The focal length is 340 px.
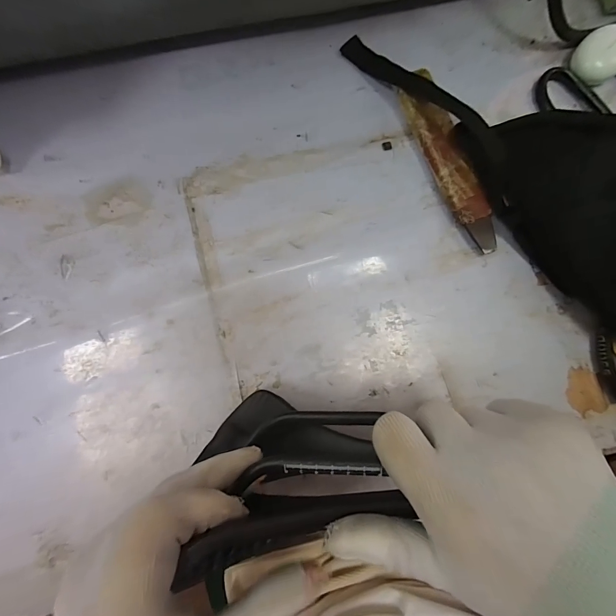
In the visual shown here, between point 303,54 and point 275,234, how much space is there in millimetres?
187

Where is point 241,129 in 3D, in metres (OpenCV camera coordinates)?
(-0.064, -0.172, 0.322)

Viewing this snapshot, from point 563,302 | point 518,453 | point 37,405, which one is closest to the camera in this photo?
point 518,453

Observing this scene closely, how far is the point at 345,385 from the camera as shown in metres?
0.296

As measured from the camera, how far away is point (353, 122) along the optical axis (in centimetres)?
32.9

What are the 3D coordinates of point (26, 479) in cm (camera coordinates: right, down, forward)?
(-23.3, 14.1, 27.7)

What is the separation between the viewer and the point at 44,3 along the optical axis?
0.261 meters

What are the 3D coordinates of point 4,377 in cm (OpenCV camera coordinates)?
(-25.4, 5.8, 28.0)

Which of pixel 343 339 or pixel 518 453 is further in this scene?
pixel 343 339

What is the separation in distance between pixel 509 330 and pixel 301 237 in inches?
8.22

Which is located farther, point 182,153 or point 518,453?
point 182,153

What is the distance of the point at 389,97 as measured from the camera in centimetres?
32.8

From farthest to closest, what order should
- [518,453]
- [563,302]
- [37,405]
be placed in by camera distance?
1. [563,302]
2. [37,405]
3. [518,453]

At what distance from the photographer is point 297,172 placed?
1.053ft

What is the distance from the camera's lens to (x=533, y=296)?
31.2 centimetres

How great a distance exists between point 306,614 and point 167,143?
50.7 centimetres

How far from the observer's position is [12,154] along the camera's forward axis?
30.5 cm

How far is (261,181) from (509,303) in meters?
0.258

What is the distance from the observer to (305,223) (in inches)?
12.32

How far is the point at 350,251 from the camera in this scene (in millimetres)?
308

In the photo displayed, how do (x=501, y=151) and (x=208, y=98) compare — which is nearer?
(x=501, y=151)

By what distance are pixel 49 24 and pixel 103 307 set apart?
231mm

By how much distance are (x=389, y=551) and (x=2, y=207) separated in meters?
0.402
